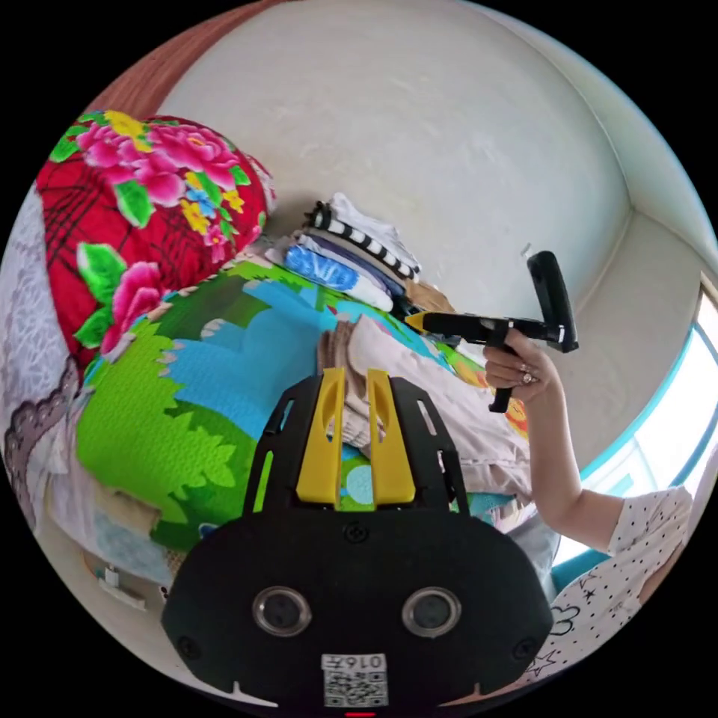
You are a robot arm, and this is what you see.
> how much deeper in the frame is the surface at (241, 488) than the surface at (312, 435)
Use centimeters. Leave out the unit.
6.7
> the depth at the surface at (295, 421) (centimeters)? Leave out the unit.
8.4
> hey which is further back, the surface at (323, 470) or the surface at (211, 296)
surface at (211, 296)
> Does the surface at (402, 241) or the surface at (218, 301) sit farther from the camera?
surface at (402, 241)
